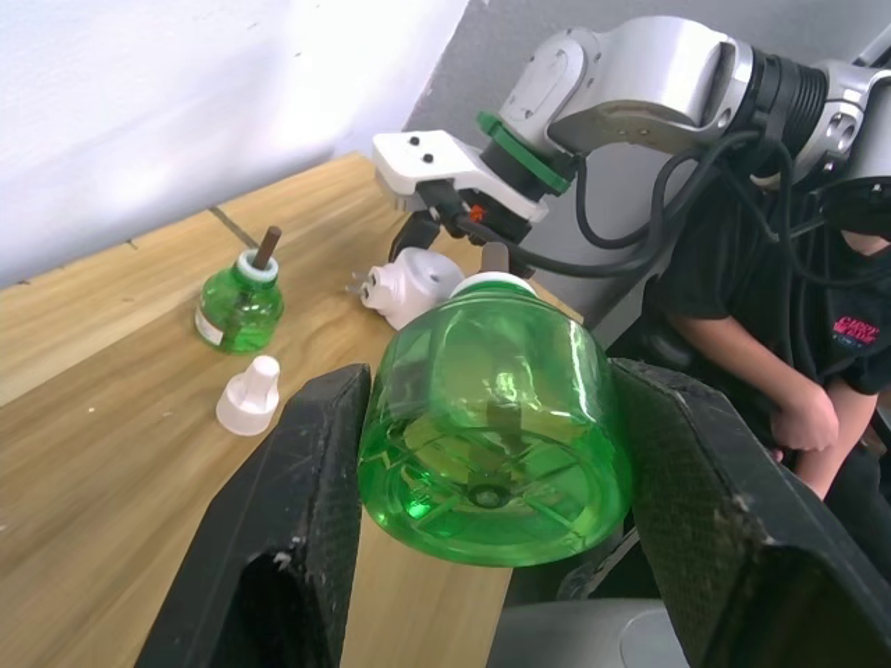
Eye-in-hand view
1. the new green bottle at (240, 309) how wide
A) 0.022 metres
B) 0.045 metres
B
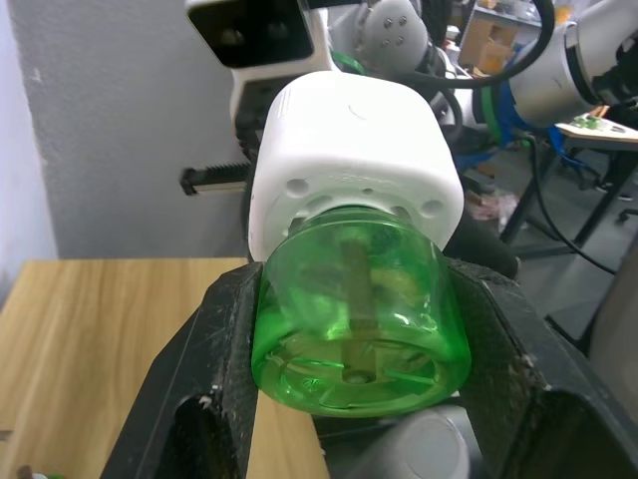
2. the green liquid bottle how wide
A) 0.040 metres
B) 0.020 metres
A
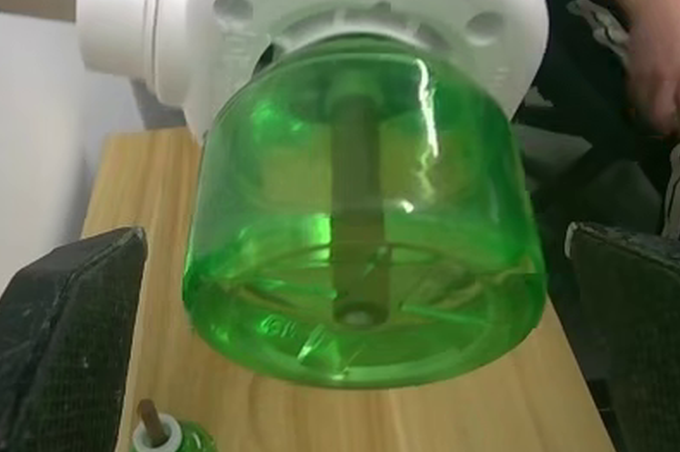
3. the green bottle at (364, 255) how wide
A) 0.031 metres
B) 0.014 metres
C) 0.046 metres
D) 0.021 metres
C
